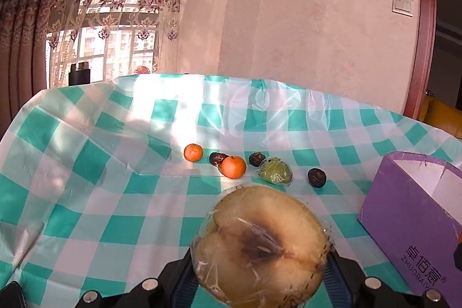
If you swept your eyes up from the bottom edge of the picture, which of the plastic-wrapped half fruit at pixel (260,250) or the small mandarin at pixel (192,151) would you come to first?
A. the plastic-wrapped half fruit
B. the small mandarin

A

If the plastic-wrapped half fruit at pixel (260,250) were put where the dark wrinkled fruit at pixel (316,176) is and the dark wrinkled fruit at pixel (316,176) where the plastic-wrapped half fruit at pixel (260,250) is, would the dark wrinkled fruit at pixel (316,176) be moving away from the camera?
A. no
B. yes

A

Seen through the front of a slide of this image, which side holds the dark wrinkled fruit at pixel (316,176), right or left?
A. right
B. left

A

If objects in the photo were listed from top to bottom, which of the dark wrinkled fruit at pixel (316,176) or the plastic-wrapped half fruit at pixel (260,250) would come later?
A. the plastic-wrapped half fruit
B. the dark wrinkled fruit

A

